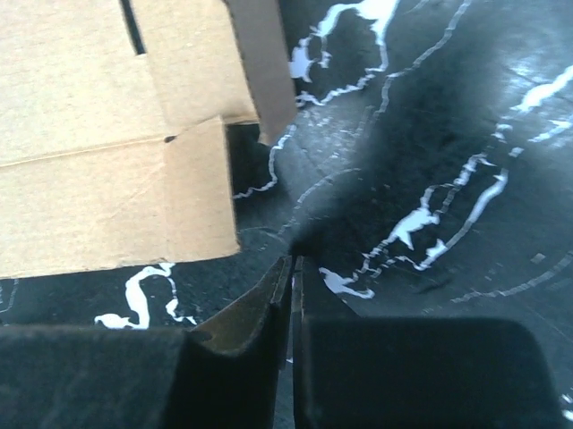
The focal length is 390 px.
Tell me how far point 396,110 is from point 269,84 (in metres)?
0.043

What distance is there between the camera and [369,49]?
116 mm

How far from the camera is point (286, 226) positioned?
5.90 inches

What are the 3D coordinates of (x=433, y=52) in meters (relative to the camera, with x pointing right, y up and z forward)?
(0.043, 0.047, 0.110)

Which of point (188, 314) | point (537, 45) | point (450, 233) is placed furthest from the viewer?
point (188, 314)

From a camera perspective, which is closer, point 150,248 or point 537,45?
point 537,45

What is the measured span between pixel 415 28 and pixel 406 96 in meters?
0.019

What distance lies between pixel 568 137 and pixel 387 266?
7.0 cm

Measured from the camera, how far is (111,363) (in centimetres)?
3.2

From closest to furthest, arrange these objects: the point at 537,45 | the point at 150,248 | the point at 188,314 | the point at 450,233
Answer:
the point at 537,45
the point at 450,233
the point at 150,248
the point at 188,314

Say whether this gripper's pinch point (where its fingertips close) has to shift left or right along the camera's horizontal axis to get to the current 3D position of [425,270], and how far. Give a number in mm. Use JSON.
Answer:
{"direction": "right", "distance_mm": 48}

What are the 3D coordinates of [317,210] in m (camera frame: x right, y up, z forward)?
(0.012, 0.001, 0.143)

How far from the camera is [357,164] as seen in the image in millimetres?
131

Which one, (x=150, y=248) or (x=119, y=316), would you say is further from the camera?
(x=119, y=316)

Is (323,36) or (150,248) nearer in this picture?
(323,36)

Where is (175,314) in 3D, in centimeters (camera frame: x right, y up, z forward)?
(-5.4, -4.8, 19.1)

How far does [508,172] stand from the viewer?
114mm

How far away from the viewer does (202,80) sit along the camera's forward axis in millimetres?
137

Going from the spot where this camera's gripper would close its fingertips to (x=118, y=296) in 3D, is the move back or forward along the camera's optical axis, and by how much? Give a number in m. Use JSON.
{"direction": "forward", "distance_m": 0.052}

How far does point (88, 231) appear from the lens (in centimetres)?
16.1

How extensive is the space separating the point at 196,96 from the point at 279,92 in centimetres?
3.1

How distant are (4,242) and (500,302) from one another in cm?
20.0

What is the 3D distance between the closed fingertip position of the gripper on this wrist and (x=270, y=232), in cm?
1.5

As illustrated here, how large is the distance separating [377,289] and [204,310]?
8.3 cm

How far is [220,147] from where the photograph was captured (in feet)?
0.424

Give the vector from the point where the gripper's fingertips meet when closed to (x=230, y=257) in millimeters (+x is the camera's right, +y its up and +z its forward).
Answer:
(-26, 1, 16)

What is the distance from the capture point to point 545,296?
0.407 ft
